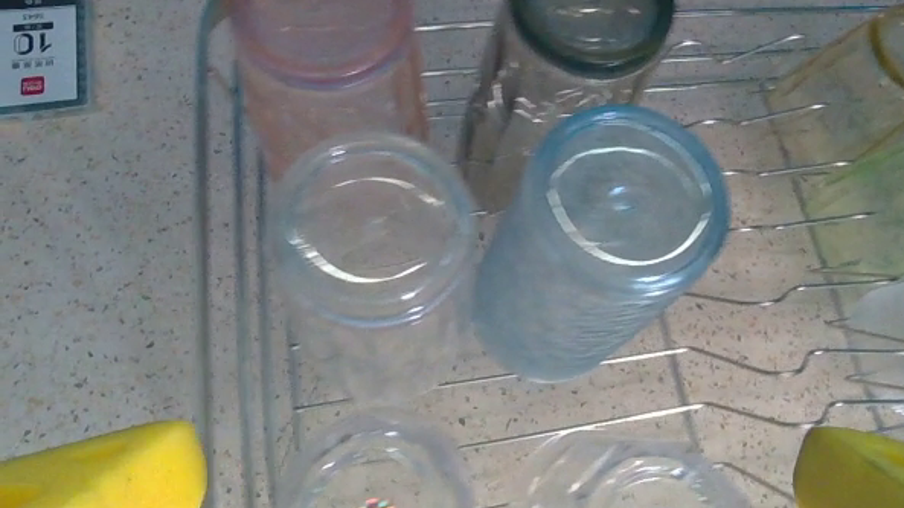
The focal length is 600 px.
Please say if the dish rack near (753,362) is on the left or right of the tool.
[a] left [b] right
[b]

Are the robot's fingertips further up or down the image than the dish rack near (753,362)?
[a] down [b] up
[a]

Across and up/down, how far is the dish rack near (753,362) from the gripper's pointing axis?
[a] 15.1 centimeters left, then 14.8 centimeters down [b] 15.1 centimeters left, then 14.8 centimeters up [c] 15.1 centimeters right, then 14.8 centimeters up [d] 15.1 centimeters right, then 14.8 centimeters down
[d]

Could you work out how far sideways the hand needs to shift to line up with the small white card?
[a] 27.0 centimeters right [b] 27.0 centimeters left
[b]

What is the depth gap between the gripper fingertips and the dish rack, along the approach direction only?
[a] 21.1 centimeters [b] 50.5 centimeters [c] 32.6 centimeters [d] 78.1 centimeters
[a]

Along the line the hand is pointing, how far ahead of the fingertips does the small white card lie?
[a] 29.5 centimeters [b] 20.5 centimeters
[a]

